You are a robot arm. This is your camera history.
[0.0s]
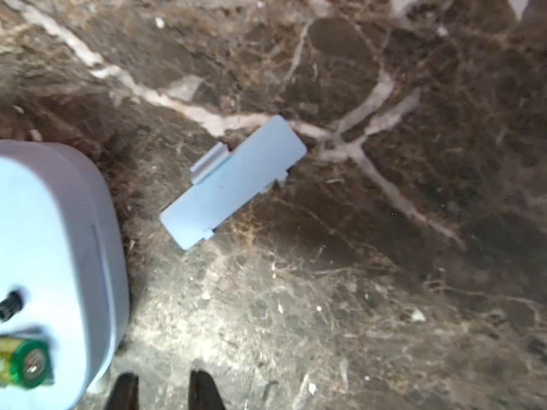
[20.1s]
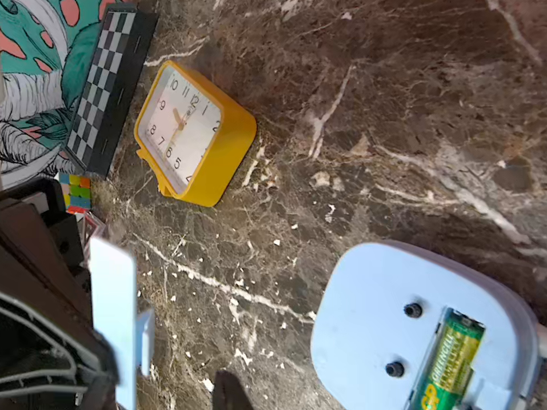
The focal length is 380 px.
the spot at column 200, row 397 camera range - 36.3 cm
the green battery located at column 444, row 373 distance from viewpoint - 21.7 cm
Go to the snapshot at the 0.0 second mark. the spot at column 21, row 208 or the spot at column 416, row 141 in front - the spot at column 21, row 208
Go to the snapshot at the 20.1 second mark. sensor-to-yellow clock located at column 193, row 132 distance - 37.8 cm
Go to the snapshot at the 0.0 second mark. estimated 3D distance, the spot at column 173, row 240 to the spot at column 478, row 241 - 10.2 cm
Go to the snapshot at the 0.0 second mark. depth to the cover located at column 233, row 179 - 14.3 cm
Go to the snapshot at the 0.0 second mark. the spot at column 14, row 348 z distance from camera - 10.9 cm
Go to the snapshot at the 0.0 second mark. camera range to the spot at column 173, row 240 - 14.9 cm
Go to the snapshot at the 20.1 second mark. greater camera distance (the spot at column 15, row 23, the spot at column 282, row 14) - the spot at column 15, row 23
